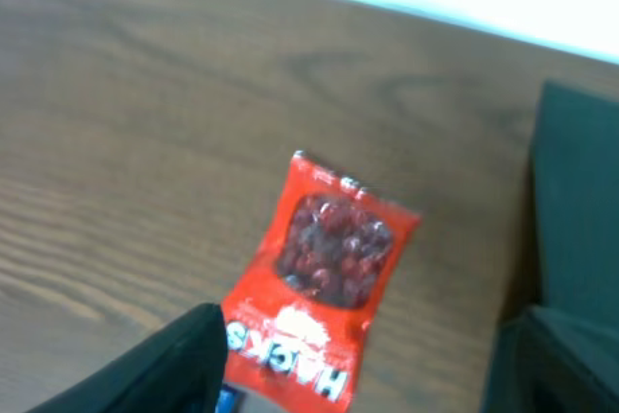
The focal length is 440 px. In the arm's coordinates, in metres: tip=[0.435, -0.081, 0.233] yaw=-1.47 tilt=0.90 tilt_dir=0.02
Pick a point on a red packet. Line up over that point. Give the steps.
Red packet: at (324, 281)
Spot straight below the gripper: (333, 361)
Error right in the picture ≈ -0.009 m
Error up in the picture ≈ 0.051 m
Picture right, in the arm's axes = (cos(yaw), sin(yaw)) = (cos(-1.47), sin(-1.47)) = (0.101, -0.995)
Picture up, in the arm's axes = (-sin(yaw), cos(yaw)) = (0.995, 0.101)
Move = error right × picture right + error up × picture up = -0.009 × (0.101, -0.995) + 0.051 × (0.995, 0.101) = (0.050, 0.014) m
New position = tip + move = (0.435, -0.081) + (0.050, 0.014) = (0.485, -0.067) m
Length of the move = √(0.050² + 0.014²) = 0.052 m
Already lined up (within 0.02 m)? 0.052 ≥ 0.02, so no
